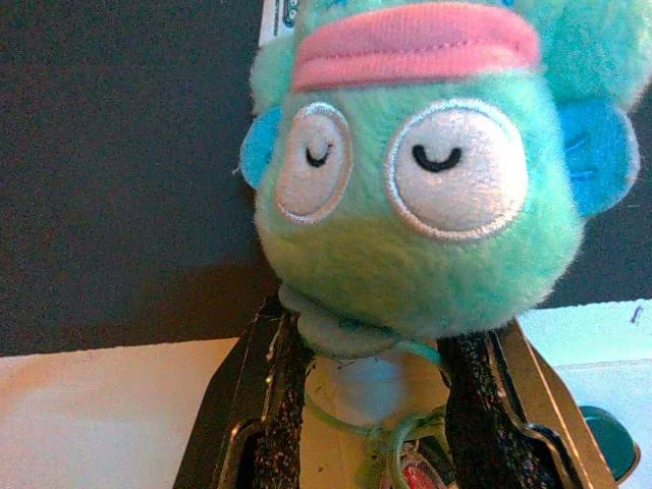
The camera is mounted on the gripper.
> Are the camera and the turquoise plush at 428,174 less than 10 centimetres apart? (Y/N)
Y.
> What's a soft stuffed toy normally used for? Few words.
Playing, cuddling or decoration
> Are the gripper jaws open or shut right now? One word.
Open
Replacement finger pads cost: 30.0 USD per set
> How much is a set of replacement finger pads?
A set of replacement finger pads costs 30.0 USD.
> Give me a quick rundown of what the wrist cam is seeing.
A fuzzy mint-green plush character with big white eyes, blue ears and a pink headband is right in front of the gripper. The dark gripper fingers come in from the bottom of the frame, with a pale green cord or loop between them. Behind it there's a dark surface up top and a white one lower down.
